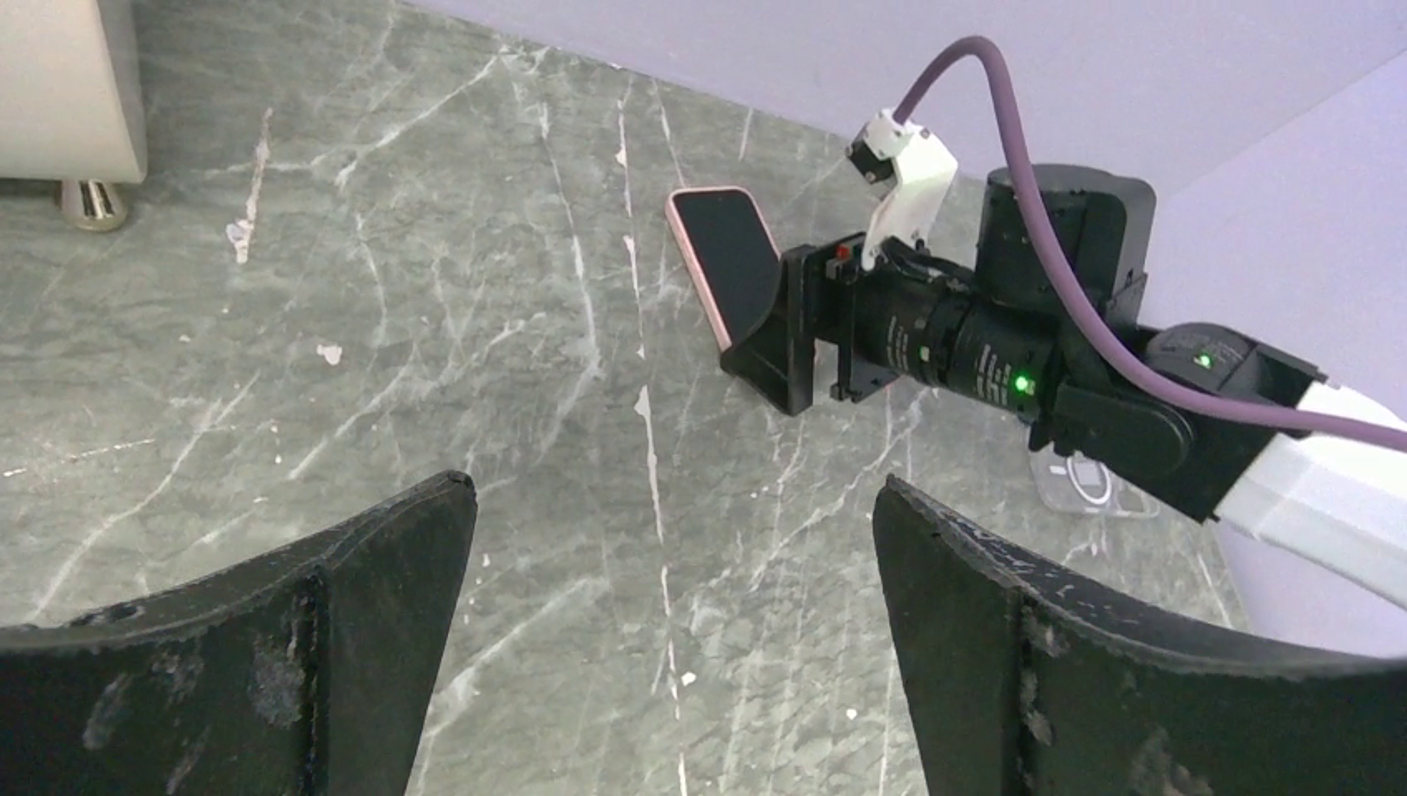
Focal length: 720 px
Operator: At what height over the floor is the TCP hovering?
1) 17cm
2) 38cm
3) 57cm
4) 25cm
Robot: 4
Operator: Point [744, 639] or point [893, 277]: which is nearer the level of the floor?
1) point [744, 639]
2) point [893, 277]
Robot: 1
